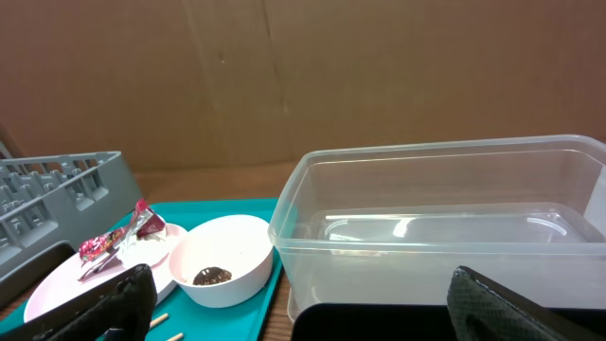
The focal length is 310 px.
- How far does the hand have to reach forward to get level with the bowl seen at [222, 258]? Answer in inches. Number only.
= 8.9
- how far left or right do the fingers have to go to be in line with the bowl seen at [222, 258]
Answer in inches. Number only. Positive means right.
= -3.8
